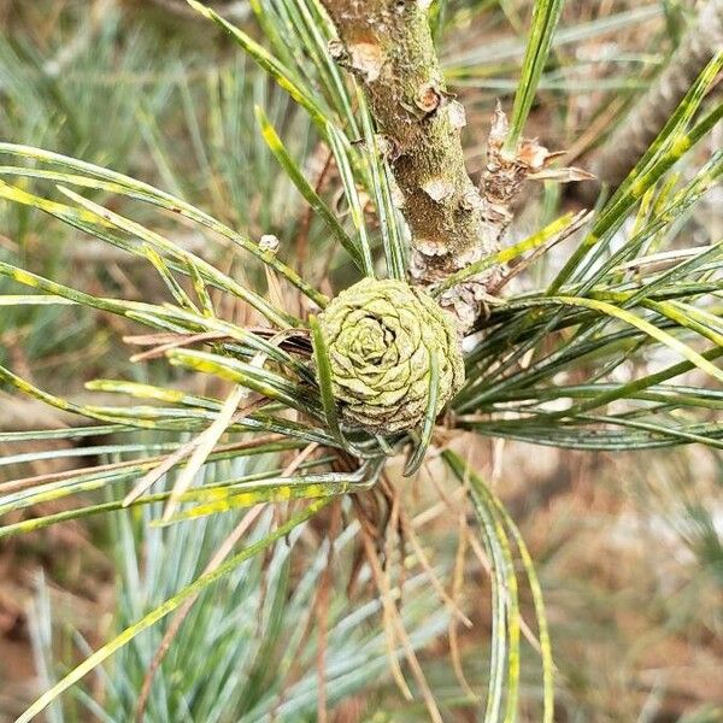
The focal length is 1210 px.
the young green pine cone located at (389, 353) breadth	0.033 m
the young green pine cone located at (389, 353) observed depth	0.257 m
